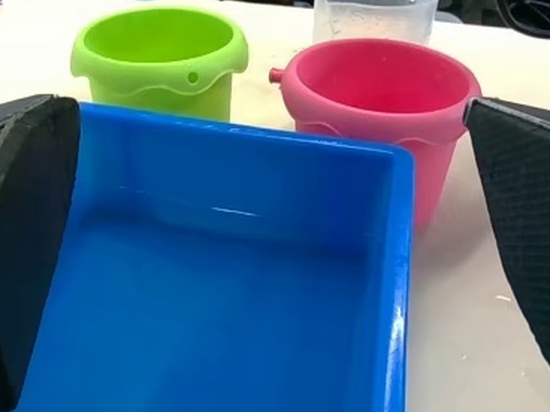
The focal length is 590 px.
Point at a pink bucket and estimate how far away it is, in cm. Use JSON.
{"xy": [372, 90], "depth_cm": 37.4}
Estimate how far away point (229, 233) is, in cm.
32.7
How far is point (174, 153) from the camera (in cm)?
31.4
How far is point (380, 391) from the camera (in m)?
0.18
